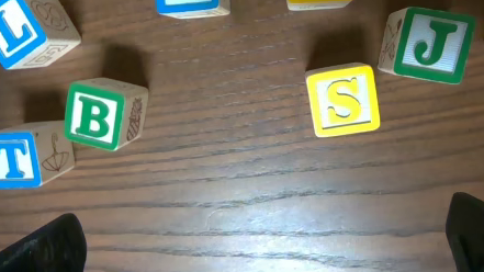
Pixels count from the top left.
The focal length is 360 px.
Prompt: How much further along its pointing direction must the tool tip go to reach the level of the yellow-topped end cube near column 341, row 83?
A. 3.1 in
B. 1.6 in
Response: A. 3.1 in

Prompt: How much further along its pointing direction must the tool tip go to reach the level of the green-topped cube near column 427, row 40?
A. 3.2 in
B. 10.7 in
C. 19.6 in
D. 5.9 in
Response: A. 3.2 in

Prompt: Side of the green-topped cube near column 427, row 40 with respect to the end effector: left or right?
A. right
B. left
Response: A. right

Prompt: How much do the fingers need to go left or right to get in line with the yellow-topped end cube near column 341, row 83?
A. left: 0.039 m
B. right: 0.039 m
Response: B. right: 0.039 m

